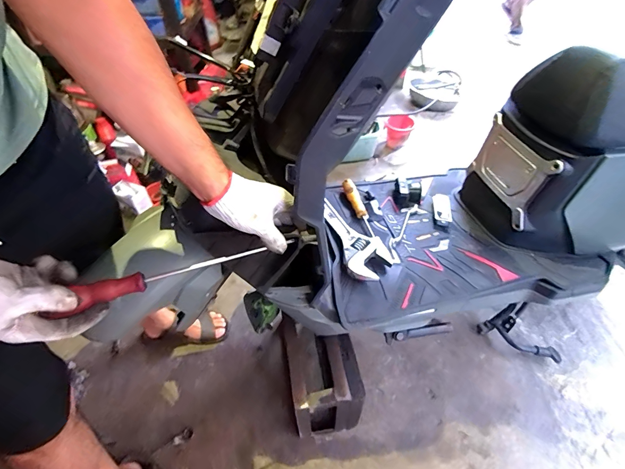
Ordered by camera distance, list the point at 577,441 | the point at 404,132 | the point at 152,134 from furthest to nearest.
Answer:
the point at 404,132 → the point at 577,441 → the point at 152,134

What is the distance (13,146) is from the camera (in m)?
0.45

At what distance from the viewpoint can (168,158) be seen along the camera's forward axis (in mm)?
378

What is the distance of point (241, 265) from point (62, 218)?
27.3cm

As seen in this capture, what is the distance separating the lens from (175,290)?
570 millimetres

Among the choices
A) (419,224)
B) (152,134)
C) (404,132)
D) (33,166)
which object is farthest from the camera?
(404,132)

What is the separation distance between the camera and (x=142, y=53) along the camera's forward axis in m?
0.32

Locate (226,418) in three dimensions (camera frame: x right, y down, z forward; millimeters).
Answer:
(-243, 516, 973)

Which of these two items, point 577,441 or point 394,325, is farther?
point 577,441

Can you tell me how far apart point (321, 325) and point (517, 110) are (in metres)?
0.63

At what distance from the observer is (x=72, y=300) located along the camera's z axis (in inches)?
14.65

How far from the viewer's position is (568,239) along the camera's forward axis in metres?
0.81

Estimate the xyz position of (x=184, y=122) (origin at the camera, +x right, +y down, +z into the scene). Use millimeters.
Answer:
(-137, -120, 362)

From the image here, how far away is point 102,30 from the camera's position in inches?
11.57

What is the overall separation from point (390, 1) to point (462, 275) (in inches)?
23.65

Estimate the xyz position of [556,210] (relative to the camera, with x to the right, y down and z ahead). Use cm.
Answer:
(52.6, -5.2, 74.5)

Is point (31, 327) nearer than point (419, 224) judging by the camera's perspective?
Yes

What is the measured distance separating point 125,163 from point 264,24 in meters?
1.43

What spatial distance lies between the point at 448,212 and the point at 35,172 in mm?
818

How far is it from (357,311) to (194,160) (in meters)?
0.43

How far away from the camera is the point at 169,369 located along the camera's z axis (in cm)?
107.0

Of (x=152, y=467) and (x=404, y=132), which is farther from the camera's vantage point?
(x=404, y=132)

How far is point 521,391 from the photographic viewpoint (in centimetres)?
101.8
